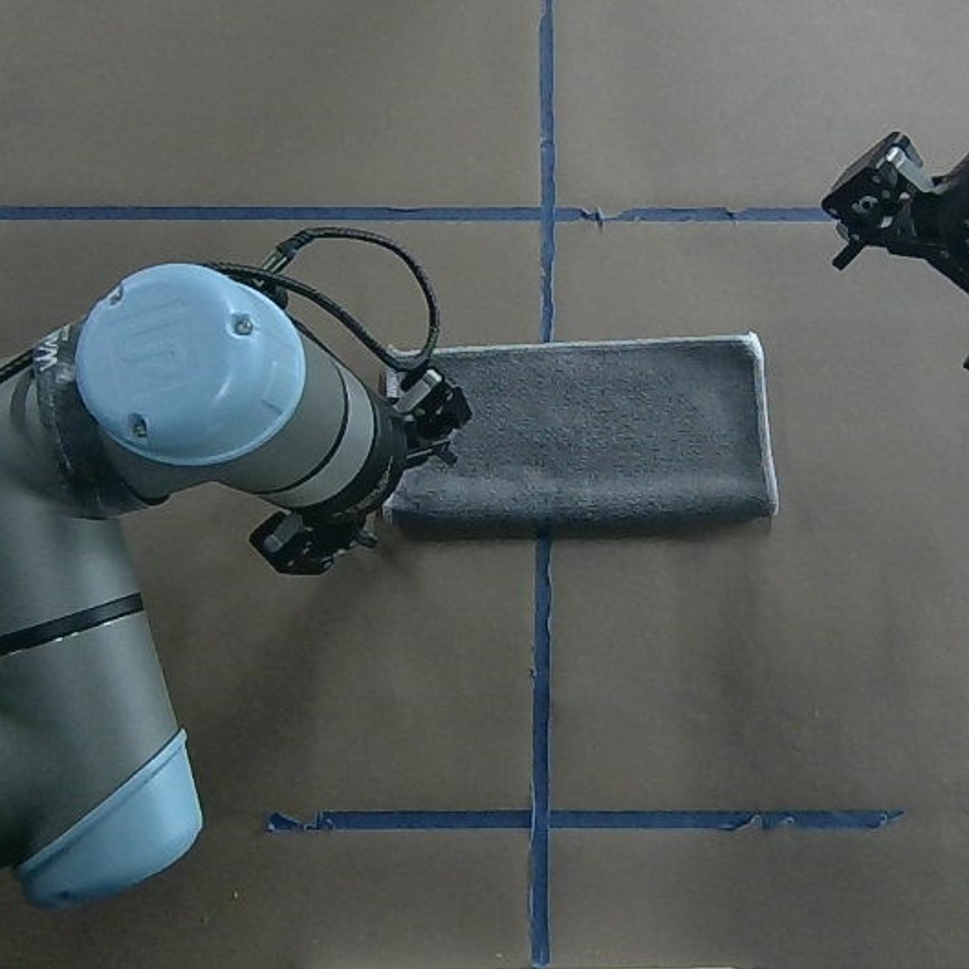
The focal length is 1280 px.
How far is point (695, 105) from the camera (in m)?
0.931
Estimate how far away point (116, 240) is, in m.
0.887
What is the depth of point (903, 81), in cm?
93.8
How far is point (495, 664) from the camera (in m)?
0.790
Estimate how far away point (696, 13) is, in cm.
95.5
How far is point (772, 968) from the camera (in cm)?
72.9
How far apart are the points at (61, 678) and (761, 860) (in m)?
0.429
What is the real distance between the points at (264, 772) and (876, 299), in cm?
49.9
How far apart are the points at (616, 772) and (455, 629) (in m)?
0.130
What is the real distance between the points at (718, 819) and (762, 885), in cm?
4.3
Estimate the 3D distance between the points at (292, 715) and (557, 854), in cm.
18.0
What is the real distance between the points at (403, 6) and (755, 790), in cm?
60.4
